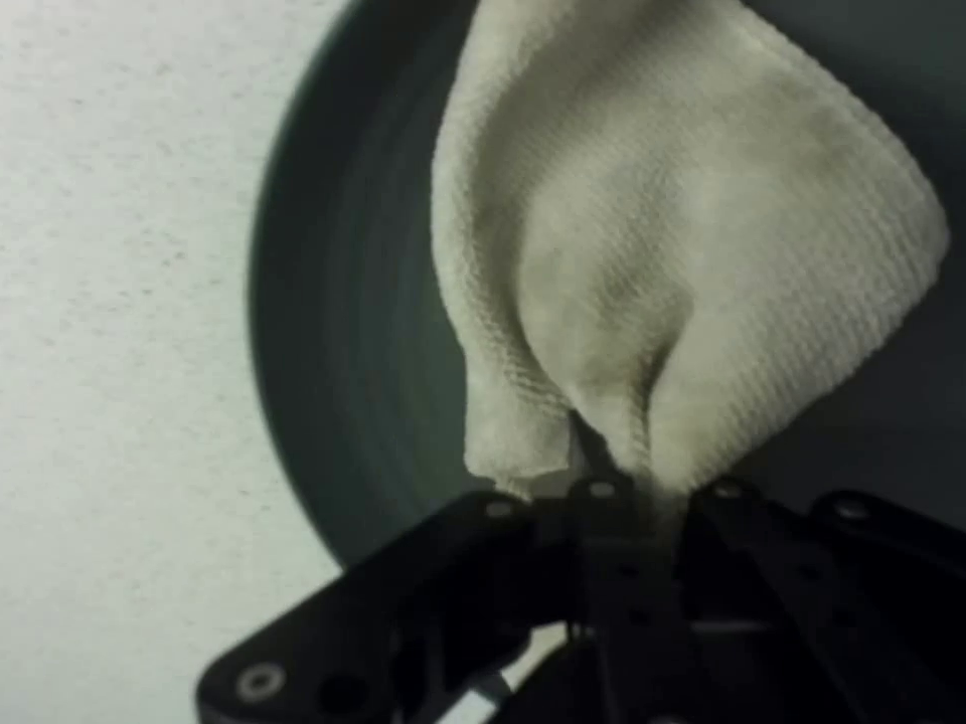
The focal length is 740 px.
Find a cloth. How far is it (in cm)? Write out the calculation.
Position in the image: (690, 224)
Edges: (433, 246), (946, 246)
Span in pixels = 946 - 433 = 513 px
Actual span ≈ 9.8 cm
Depth = focal length · actual span / span in pixels = 740 · 9.8 / 513 = 14.1 cm
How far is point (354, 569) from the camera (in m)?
0.106
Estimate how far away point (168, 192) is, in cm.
22.1
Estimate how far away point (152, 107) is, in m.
0.209
